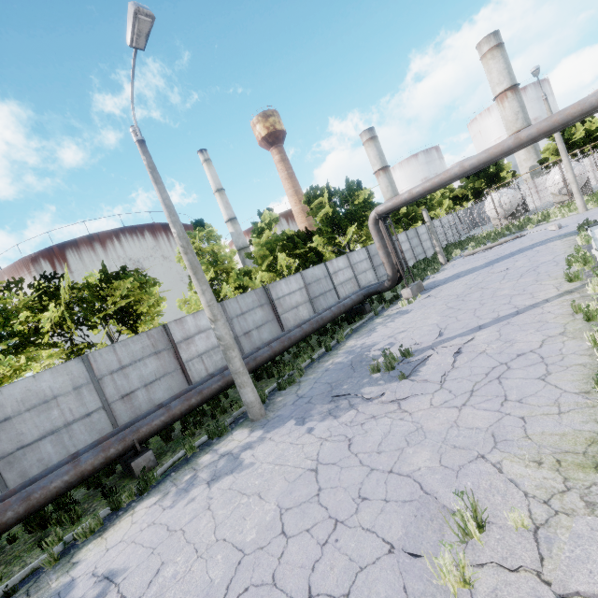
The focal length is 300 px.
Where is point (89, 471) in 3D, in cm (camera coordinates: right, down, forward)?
(-517, 425, 737)

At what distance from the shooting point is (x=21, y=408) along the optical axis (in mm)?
8883

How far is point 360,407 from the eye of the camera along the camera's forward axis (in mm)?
7023

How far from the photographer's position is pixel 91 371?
10.2 meters

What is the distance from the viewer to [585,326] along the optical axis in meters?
6.54

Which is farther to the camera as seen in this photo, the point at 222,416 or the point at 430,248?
the point at 430,248

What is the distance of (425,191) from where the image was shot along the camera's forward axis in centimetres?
1430

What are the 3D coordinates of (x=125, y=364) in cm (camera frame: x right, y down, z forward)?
(-636, 242, 1097)

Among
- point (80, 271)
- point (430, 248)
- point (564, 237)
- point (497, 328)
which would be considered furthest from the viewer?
point (80, 271)

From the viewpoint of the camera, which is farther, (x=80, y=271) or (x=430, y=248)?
(x=80, y=271)

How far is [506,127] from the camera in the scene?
7894 cm

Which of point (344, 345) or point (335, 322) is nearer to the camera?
point (344, 345)

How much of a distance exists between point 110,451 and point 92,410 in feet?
10.2

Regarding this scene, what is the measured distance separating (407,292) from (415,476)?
13018 millimetres

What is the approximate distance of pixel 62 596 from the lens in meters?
4.91

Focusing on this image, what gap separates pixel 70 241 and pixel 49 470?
75784 millimetres

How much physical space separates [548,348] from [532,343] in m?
0.49

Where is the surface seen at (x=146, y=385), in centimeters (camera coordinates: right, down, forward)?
(-578, 327, 1131)

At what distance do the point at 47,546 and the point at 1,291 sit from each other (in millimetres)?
11397

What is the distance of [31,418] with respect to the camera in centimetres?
899

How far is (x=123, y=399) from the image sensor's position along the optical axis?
1073 centimetres

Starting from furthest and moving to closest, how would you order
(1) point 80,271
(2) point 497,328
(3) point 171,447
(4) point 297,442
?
(1) point 80,271
(3) point 171,447
(2) point 497,328
(4) point 297,442

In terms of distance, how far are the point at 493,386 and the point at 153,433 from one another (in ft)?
28.4
